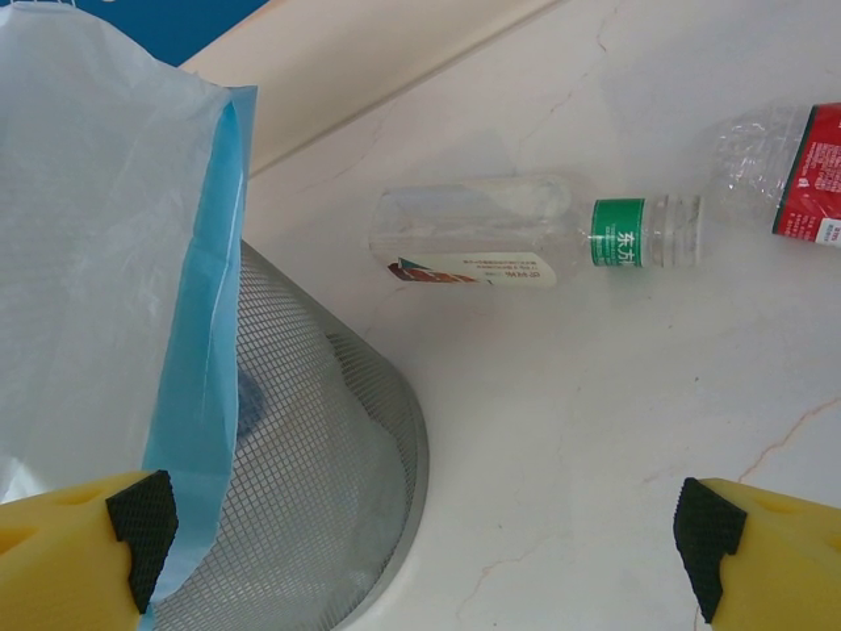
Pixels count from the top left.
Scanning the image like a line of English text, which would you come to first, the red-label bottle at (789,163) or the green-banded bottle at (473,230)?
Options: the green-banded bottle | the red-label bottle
the green-banded bottle
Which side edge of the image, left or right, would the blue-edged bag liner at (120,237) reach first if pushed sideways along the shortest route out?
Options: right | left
left
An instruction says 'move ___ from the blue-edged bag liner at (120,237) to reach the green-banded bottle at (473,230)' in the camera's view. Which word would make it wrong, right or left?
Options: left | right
left
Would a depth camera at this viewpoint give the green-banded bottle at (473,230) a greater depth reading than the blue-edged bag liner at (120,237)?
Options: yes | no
yes
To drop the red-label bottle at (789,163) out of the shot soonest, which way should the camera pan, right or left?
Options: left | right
left
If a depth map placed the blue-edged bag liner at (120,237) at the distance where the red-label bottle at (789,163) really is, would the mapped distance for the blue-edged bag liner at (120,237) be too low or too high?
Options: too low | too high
too high
